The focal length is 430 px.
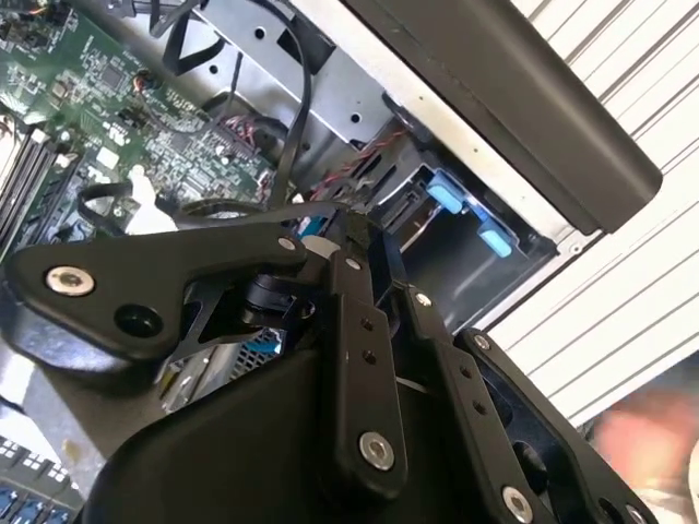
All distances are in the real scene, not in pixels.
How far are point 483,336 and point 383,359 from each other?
0.05m

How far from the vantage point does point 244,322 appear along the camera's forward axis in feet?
0.34

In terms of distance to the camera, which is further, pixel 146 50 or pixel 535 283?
pixel 146 50

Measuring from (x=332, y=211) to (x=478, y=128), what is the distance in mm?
61

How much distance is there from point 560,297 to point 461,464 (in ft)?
1.17

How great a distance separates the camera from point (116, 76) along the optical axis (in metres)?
0.29

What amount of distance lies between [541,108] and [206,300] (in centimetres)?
13.2

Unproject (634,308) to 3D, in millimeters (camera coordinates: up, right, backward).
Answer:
(-43, 258, -388)

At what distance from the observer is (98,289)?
69 mm

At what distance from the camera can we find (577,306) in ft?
1.27

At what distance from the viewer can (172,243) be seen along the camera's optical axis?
88mm

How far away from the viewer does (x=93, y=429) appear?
6.0cm

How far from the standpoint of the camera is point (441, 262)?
0.26m

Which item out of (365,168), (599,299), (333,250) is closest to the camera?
(333,250)

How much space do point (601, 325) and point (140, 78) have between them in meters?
0.43

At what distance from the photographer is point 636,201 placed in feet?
0.55

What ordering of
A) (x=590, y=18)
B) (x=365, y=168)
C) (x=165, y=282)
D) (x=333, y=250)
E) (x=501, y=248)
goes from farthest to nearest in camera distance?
(x=590, y=18), (x=365, y=168), (x=501, y=248), (x=333, y=250), (x=165, y=282)

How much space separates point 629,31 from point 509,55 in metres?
0.22

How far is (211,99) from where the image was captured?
305 millimetres

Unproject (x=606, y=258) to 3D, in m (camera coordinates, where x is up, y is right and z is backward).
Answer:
(0.003, 0.220, -0.366)

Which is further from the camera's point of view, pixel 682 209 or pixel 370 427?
pixel 682 209

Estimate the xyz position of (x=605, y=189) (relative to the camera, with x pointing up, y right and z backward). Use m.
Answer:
(0.028, 0.098, -0.164)

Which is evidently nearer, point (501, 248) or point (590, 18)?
point (501, 248)
